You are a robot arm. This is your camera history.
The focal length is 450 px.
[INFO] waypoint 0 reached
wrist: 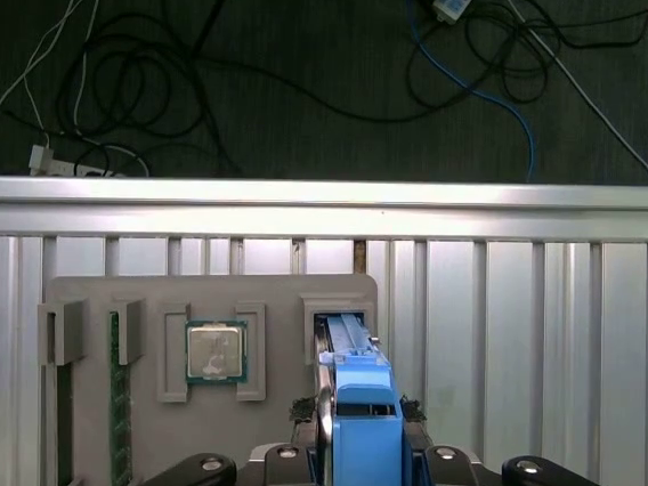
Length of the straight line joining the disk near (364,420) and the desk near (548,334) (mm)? About 221 mm
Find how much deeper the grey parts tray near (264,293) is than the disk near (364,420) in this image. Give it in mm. About 154 mm
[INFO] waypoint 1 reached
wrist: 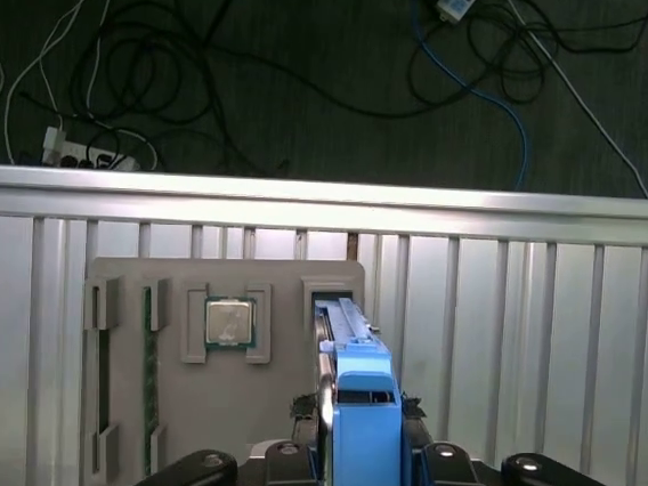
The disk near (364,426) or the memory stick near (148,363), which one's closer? The disk
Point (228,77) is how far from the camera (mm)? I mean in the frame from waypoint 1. About 1168 mm
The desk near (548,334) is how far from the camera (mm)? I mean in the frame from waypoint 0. About 301 mm
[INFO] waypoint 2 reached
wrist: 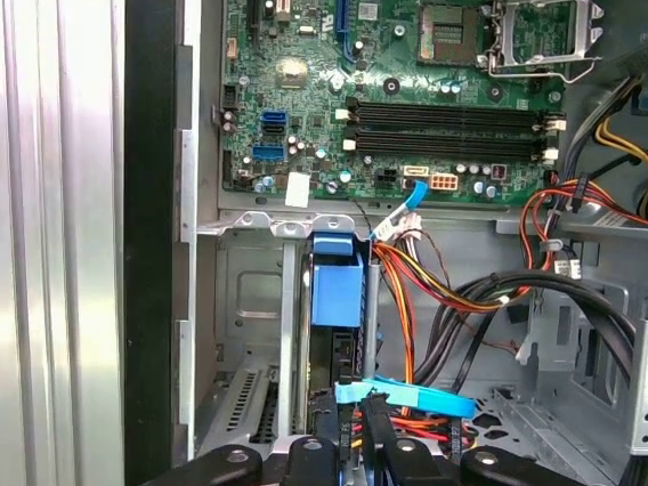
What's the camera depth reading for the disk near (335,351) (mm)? About 206 mm
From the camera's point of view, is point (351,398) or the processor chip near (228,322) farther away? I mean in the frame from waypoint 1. The processor chip near (228,322)
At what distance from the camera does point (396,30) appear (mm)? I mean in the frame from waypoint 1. About 1184 mm
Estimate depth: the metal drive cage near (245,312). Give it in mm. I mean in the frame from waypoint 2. About 362 mm
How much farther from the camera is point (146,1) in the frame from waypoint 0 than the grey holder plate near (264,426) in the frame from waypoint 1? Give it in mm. 784 mm
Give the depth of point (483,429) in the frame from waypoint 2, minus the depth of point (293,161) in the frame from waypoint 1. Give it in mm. -867 mm
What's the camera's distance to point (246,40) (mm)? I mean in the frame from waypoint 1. About 1167 mm
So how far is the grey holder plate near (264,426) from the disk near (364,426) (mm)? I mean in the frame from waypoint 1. About 235 mm
